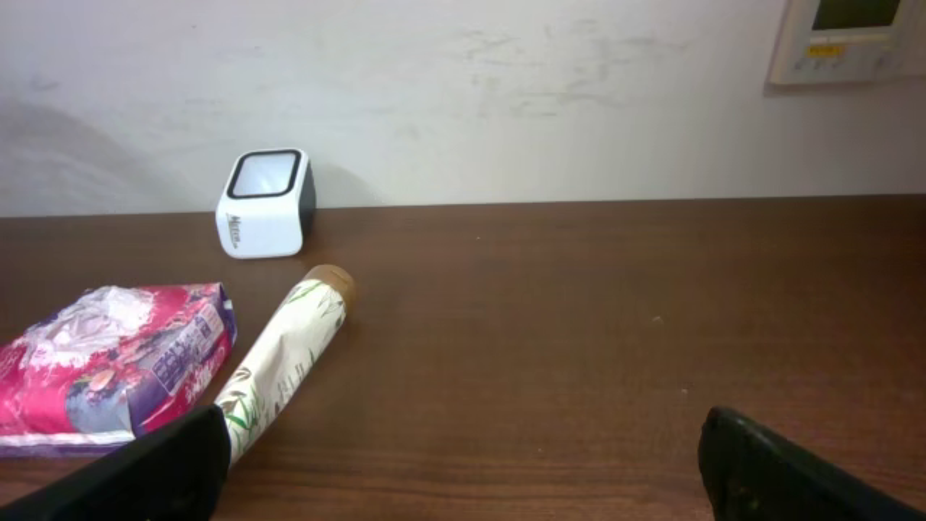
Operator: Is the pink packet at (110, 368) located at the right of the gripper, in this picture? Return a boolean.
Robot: false
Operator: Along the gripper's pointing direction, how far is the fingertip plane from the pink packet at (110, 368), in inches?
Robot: About 6.2in, forward only.
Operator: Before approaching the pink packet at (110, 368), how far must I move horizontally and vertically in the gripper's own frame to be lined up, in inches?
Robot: Move 8.4in to the left and 4.2in down.
